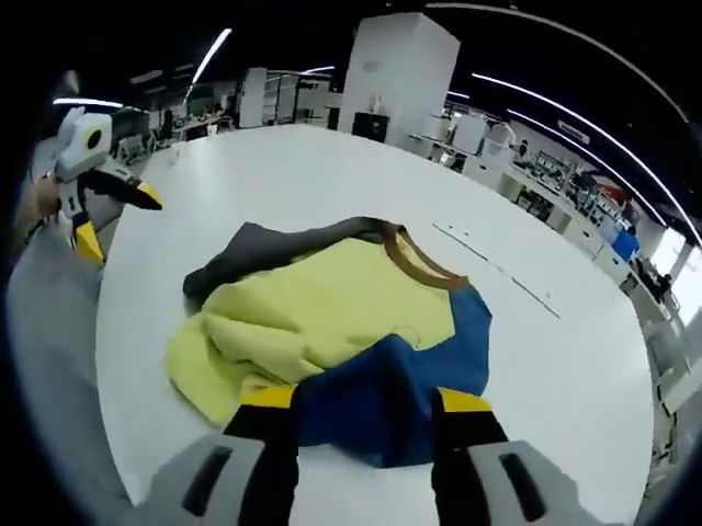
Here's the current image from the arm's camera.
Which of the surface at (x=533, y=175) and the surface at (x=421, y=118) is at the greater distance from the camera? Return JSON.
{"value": "surface at (x=533, y=175)"}
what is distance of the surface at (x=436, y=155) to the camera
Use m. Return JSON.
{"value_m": 2.68}
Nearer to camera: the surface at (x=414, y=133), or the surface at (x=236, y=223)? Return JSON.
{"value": "surface at (x=236, y=223)"}
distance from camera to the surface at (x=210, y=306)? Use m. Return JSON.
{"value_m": 0.15}
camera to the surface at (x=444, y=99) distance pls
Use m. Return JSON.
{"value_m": 2.30}
